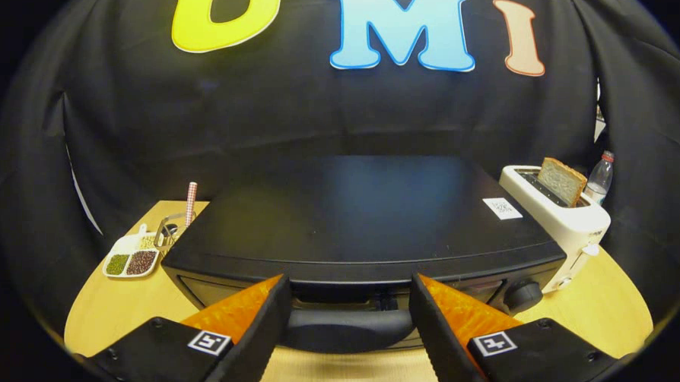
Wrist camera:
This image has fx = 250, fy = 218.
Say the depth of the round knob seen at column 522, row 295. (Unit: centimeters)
13.1
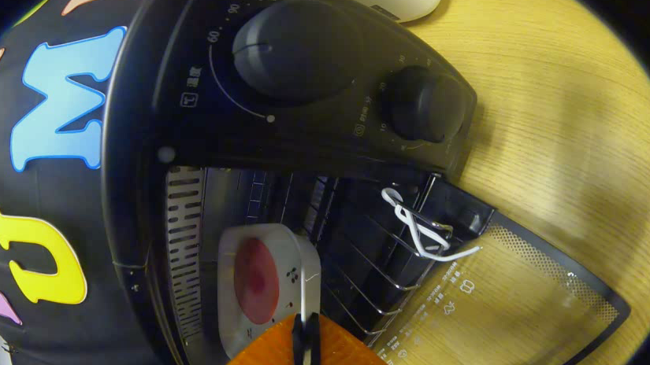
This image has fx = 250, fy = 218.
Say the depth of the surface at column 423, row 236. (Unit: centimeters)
11.5
